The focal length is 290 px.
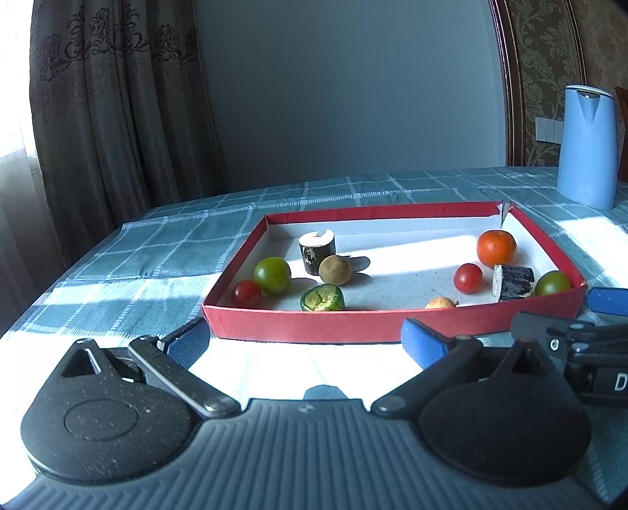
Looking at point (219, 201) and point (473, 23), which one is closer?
point (219, 201)

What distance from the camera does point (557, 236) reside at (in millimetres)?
278

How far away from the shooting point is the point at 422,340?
0.11 meters

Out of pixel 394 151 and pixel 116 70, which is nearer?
pixel 116 70

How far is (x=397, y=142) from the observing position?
41.23 inches

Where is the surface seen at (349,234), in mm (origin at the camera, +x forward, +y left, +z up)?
(358, -53, 17)

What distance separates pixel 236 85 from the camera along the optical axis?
1.11 m

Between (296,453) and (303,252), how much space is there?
0.788 ft

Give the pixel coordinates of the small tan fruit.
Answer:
(440, 303)

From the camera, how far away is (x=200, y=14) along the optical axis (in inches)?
38.17

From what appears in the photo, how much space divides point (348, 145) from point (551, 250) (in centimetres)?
99.1

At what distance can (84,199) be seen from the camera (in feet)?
2.30

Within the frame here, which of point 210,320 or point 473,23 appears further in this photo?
point 473,23

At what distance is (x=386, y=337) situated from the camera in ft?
0.63

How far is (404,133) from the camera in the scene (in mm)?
1022

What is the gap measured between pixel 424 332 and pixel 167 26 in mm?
1355

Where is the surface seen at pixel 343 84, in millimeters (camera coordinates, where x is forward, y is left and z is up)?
(999, -145, 634)

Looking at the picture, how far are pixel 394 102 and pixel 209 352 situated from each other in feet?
3.53
